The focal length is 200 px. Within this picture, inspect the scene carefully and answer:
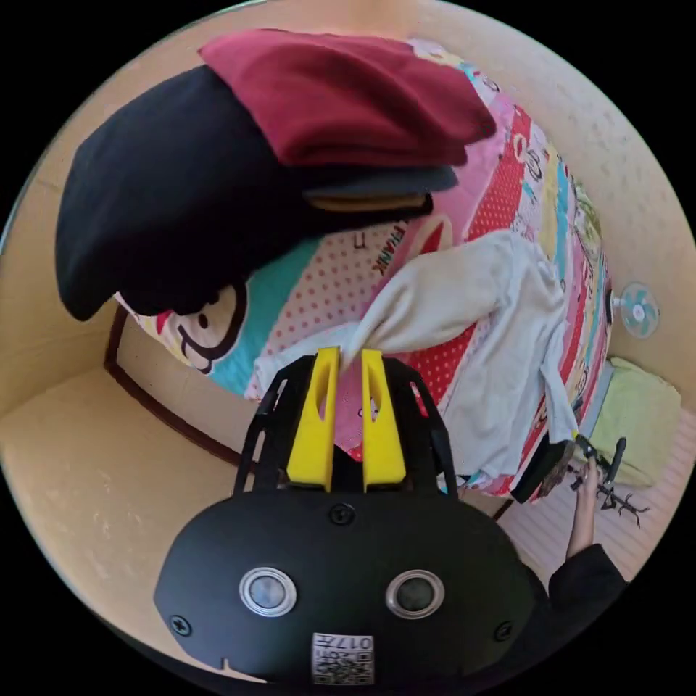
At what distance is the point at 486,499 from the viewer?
1.669 meters

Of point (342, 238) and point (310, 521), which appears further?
point (342, 238)

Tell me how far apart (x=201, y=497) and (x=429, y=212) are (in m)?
1.212

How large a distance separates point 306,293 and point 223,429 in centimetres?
105.5

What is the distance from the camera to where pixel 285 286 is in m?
0.298

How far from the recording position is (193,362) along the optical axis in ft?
0.955

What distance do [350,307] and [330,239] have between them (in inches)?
4.61

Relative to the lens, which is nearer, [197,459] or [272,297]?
[272,297]

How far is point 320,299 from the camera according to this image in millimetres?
315

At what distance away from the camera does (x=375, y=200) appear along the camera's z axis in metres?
0.242

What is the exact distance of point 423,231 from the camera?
334 mm

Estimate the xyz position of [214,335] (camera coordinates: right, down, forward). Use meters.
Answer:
(-0.220, -0.031, 0.288)

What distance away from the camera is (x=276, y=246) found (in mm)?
255

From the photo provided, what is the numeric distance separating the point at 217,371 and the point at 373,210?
35.9 cm

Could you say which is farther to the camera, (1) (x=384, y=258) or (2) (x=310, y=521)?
(1) (x=384, y=258)

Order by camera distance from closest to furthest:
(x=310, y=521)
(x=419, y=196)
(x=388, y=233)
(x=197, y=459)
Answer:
(x=310, y=521) < (x=419, y=196) < (x=388, y=233) < (x=197, y=459)

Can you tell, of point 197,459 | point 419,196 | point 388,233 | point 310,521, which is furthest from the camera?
point 197,459

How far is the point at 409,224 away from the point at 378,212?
9.4 centimetres

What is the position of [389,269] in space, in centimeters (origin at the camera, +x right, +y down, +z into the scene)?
(6.9, -14.8, 33.3)

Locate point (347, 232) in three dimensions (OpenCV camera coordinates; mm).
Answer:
(-4, -202, 303)

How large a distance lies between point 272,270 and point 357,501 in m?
0.319

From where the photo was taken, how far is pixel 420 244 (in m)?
0.338

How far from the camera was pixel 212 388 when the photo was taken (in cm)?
92.8
